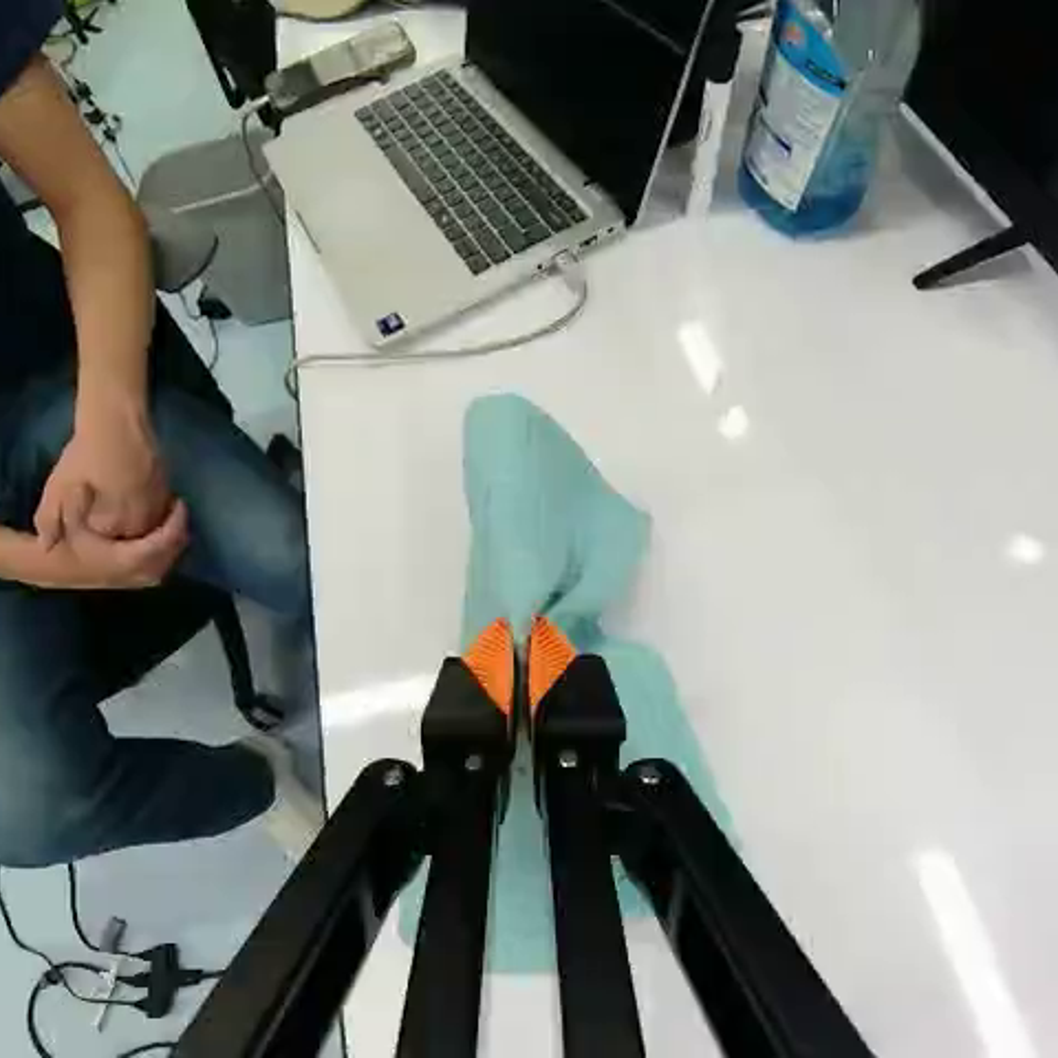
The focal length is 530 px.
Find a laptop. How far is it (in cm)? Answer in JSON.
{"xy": [463, 186], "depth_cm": 44.2}
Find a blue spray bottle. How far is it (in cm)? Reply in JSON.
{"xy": [825, 122], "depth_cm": 32.1}
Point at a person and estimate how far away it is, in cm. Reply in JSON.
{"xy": [14, 554], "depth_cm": 48.3}
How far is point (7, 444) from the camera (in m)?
0.581
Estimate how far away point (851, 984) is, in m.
0.218
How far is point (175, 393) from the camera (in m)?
0.650
